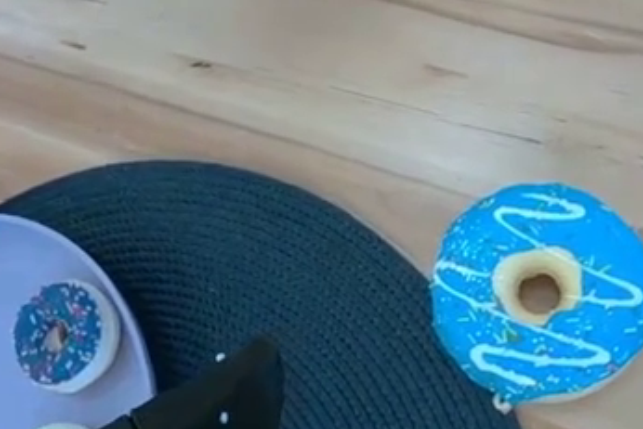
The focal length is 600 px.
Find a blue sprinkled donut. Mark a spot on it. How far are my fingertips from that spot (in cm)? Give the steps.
Where the fingertips would meet: at (468, 358), depth ≈ 10.9 cm
Blue sprinkled donut: at (65, 325), depth ≈ 26.4 cm
Forward = object depth - fingertip depth = 26.4 - 10.9 = 15.5 cm
Right of the fingertips ≈ -16.2 cm
Down from the fingertips ≈ 1.3 cm
Straight-line distance = √(forward² + right² + down²) = √(15.5² + (-16.2)² + 1.3²) = 22.5 cm
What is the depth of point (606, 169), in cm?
25.1
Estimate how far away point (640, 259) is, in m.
0.217
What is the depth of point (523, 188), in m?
0.229
